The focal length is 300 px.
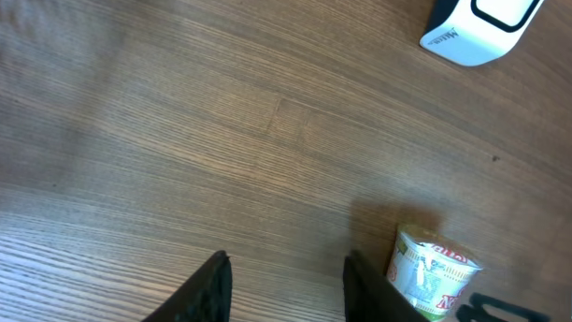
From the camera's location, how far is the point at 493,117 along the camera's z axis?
40.4 cm

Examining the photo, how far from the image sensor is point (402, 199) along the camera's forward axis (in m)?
0.39

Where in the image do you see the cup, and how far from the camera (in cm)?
(427, 276), 32.1 cm

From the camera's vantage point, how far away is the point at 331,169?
0.36 meters

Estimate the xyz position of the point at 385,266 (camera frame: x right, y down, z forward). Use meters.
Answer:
(0.130, 0.137, 0.394)

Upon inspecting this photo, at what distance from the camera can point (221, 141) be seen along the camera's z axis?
0.32 meters

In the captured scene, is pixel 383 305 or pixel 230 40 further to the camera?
pixel 230 40

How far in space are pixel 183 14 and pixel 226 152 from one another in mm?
144

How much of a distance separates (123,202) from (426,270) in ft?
1.06

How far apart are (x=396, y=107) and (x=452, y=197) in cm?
15.0

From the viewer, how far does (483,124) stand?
40.2 centimetres

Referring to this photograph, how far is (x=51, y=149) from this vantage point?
0.29 m

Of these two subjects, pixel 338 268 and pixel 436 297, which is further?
pixel 338 268

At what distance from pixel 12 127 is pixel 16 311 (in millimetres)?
180

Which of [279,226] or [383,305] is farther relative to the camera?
[279,226]

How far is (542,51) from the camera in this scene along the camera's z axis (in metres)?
0.41

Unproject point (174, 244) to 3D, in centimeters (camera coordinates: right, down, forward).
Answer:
(-12.0, 9.0, 32.7)

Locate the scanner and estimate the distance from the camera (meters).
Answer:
[480,23], 0.308 meters

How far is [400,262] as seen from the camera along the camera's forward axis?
0.35 metres
